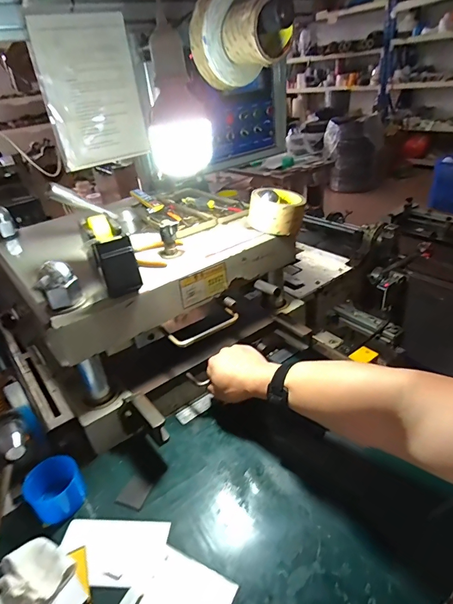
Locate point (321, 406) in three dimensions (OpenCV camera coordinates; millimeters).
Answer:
(106, 117, 435)

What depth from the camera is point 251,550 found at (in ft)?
1.450

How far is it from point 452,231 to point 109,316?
1.422 m

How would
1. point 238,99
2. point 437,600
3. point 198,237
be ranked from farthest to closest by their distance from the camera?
point 238,99, point 198,237, point 437,600

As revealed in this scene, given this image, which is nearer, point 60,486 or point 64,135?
point 60,486

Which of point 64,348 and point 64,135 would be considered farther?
point 64,135

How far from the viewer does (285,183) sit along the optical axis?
2774 millimetres

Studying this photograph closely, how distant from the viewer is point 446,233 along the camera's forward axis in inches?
58.36

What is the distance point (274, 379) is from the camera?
50.7 cm

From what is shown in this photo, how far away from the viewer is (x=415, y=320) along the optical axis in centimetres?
150.8

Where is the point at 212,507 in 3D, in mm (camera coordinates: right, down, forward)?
(-18, 260, 493)

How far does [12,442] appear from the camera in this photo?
475 millimetres

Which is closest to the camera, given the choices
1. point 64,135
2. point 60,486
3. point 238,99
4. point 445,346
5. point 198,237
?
point 60,486

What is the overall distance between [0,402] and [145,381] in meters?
0.196

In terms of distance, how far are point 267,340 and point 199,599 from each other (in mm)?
443

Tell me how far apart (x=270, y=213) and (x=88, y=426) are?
0.426 m

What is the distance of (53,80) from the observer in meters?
0.822

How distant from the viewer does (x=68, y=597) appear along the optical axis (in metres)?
0.413

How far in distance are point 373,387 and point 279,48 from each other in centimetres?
54.6

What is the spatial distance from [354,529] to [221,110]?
976 millimetres

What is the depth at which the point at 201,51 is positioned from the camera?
64.7cm

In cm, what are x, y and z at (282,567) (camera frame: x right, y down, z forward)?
(6.1, 29.0, 42.5)

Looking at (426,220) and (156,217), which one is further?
(426,220)
